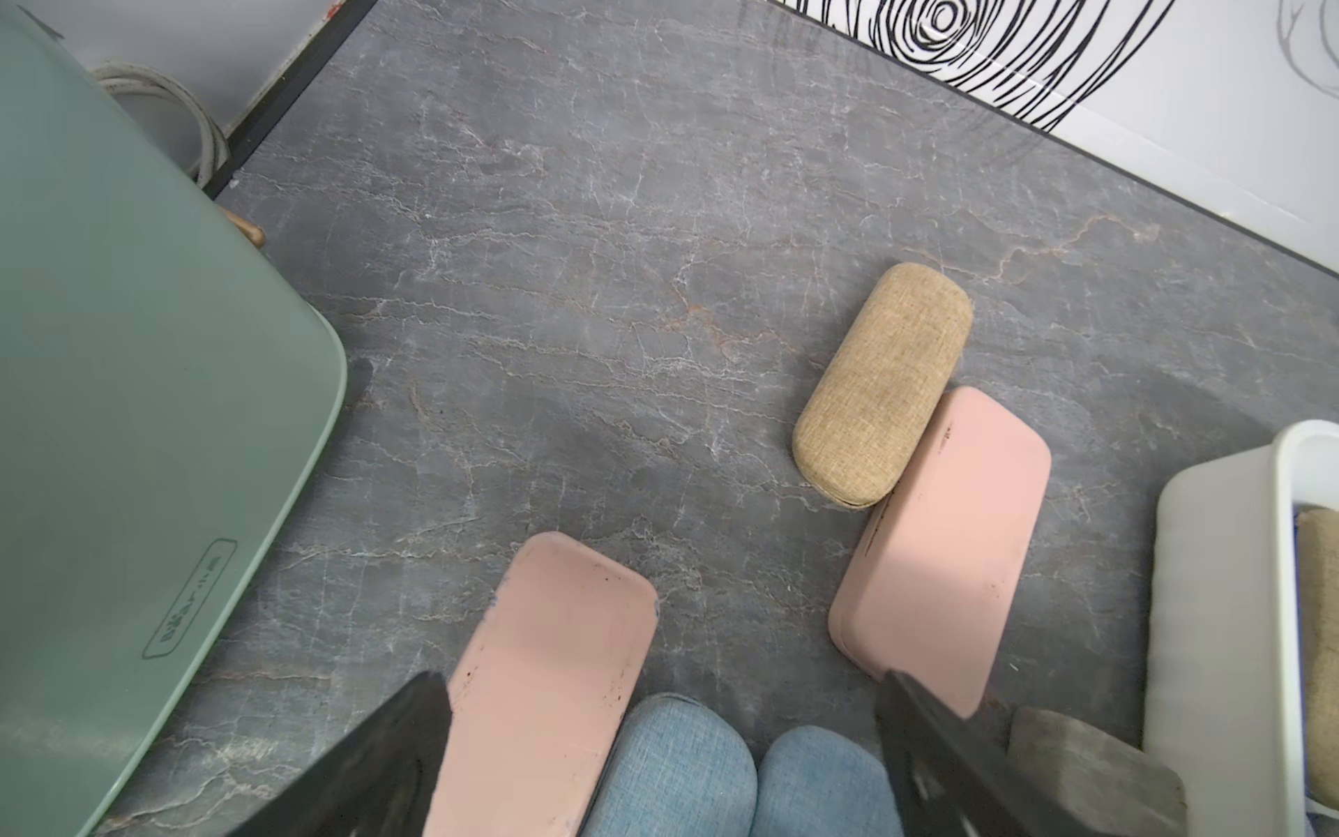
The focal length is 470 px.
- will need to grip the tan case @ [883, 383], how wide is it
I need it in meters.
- 0.059 meters
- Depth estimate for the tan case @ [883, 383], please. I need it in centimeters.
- 25.7 centimeters
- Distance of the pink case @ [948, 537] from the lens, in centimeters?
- 24.1 centimeters
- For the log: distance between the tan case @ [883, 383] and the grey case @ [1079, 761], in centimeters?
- 18.7 centimeters
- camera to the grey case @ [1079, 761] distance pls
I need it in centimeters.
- 21.7 centimeters
